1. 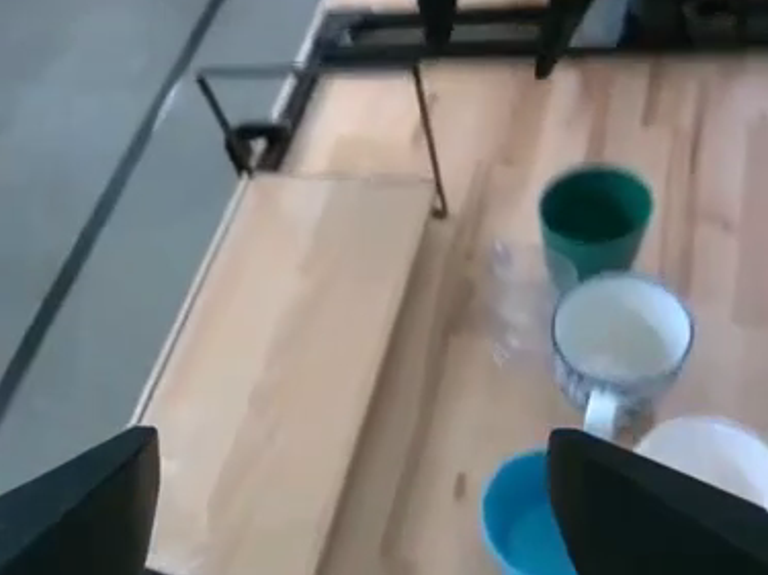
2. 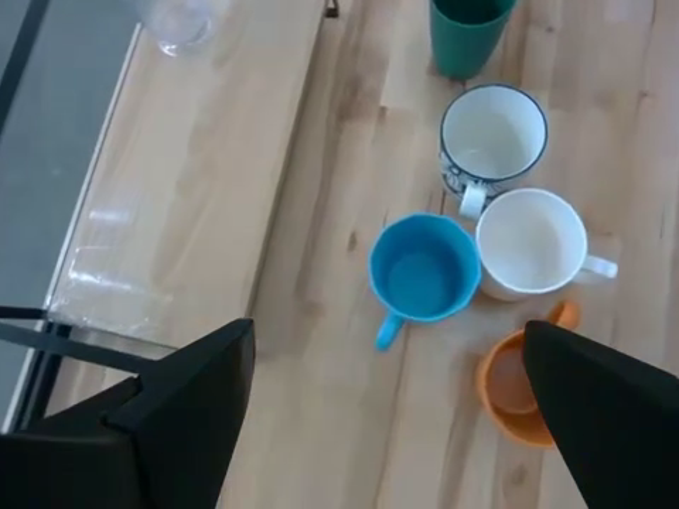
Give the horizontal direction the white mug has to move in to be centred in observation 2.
left

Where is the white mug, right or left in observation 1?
right

